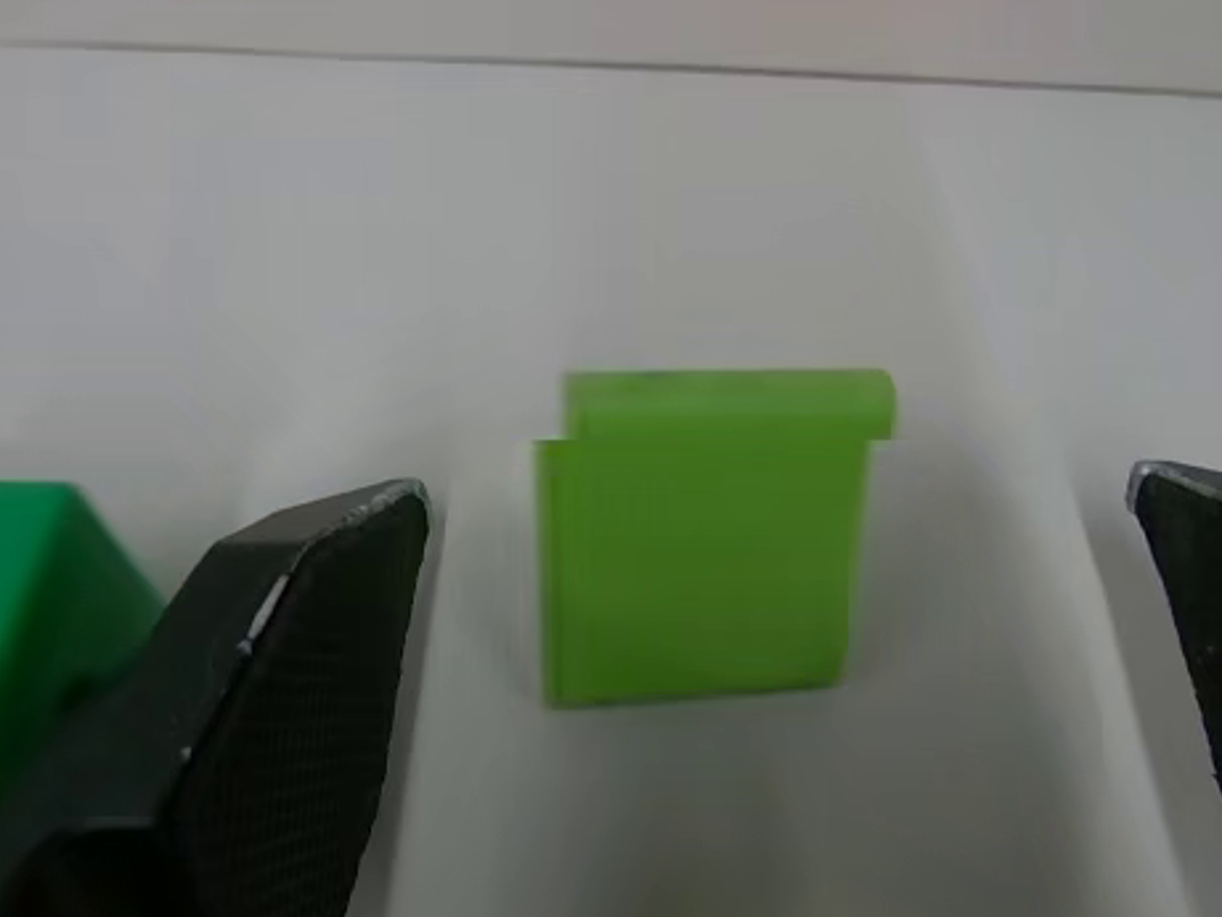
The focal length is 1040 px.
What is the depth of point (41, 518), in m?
0.079
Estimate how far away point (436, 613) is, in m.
0.108
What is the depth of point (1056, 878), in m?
0.101
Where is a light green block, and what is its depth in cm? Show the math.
Location: (703, 526)
Opposite edges: (717, 369), (717, 695)
Span in pixels = 695 − 369 = 326 px
Physical span ≈ 3.3 cm
Distance = focal length × physical span / span in pixels = 1040 × 3.3 / 326 = 10.5 cm
